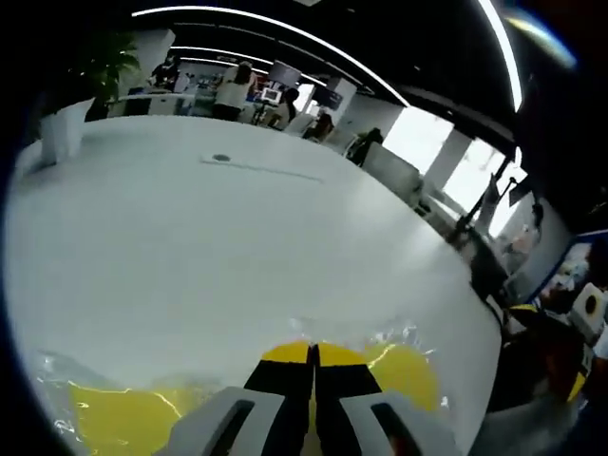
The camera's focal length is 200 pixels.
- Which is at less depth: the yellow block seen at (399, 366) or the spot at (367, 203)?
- the yellow block seen at (399, 366)
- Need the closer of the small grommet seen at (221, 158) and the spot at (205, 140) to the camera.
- The small grommet seen at (221, 158) is closer.
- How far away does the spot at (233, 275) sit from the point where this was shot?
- Roughly 162 millimetres from the viewpoint.
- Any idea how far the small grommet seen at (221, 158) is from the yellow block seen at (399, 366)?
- I get 426 millimetres.
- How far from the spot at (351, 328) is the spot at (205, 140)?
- About 520 millimetres apart.
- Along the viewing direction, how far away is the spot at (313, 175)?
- I'd say 477 millimetres.
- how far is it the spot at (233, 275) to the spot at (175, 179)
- It comes to 194 millimetres.
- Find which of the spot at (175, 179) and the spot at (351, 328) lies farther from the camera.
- The spot at (175, 179), it's more distant.
